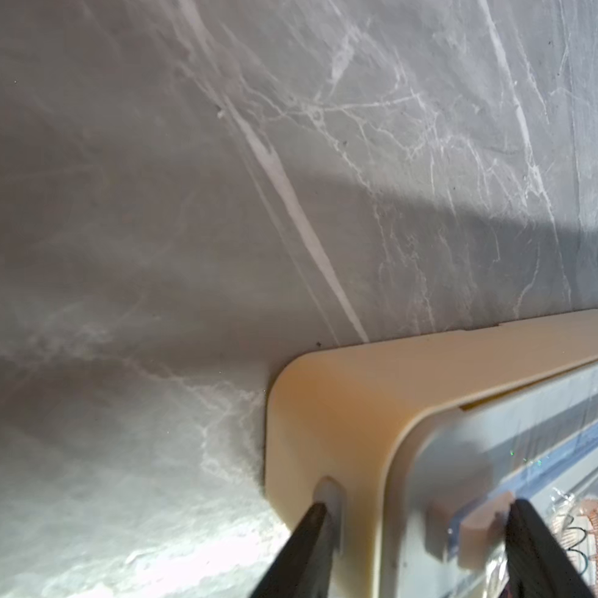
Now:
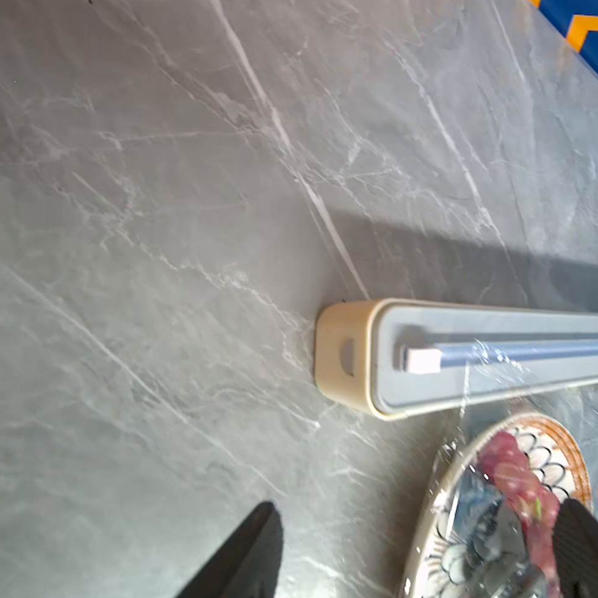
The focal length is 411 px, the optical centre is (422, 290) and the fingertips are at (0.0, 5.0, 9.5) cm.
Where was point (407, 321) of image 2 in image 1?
[457, 441]
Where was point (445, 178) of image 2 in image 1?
[489, 116]
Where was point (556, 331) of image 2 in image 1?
out of view
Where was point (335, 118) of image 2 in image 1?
out of view
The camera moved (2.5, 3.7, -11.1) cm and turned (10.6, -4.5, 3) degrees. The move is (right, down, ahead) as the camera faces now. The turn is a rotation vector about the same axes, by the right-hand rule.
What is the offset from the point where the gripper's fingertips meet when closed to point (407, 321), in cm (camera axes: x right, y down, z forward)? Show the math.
Match in image 1: (457, 441)
Lens distortion: small
With the camera's turn undone = (457, 441) rotated by (-10.6, 4.5, -3) degrees = (506, 534)
Disparity in y = 534 - 321 = 213 px
Pixels from centre = 534 - 290 = 244 px
Depth = (focal length * move down - pixels from centre * move ahead) / disparity = (411 * 3.7 - 244 * (-11.1)) / 213 = (1520.7 - (-2708.4)) / 213 = 4229.1 / 213 = 19.9 cm
Right of the camera = (x - centre x) * depth / focal length = (407 - 422) * 19.9 / 411 = -0.7 cm
Down from the camera = (y - centre y) * depth / focal length = (321 - 290) * 19.9 / 411 = 1.5 cm
From the fingertips = (right, down, depth) - fingertips = (-0.7, 1.5, 19.9) - (0.0, 5.0, 9.5) = (-0.7, -3.5, 10.4) cm
Between the fingers? no
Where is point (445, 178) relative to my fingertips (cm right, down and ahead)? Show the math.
Match in image 1: (489, 116)
Lens distortion: small
With the camera's turn undone = (489, 116) rotated by (-10.6, 4.5, -3) degrees = (511, 194)
Disparity in x = 511 - 445 = 66 px
Pixels from centre = 511 - 422 = 89 px
Depth = (focal length * move right - pixels from centre * move ahead) / disparity = (411 * 2.5 - 89 * (-11.1)) / 66 = (1027.5 - (-987.9)) / 66 = 2015.4 / 66 = 30.5 cm
Right of the camera ~ 1.7 cm
Down from the camera ~ -7.8 cm
From the fingertips = (right, down, depth) - fingertips = (1.7, -7.8, 30.5) - (0.0, 5.0, 9.5) = (1.7, -12.8, 21.0) cm
Between the fingers? no
